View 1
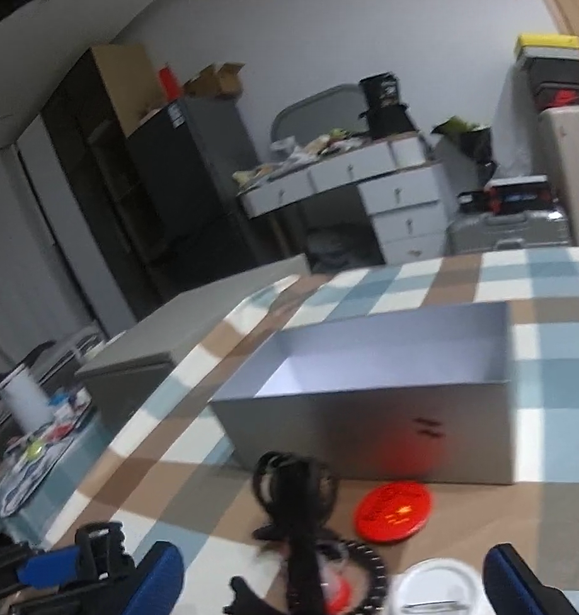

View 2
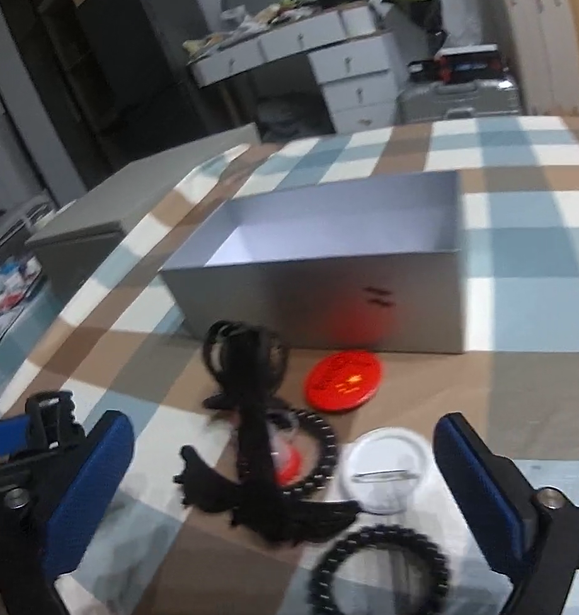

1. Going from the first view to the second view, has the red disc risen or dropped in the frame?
Risen
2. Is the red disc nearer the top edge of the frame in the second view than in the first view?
Yes
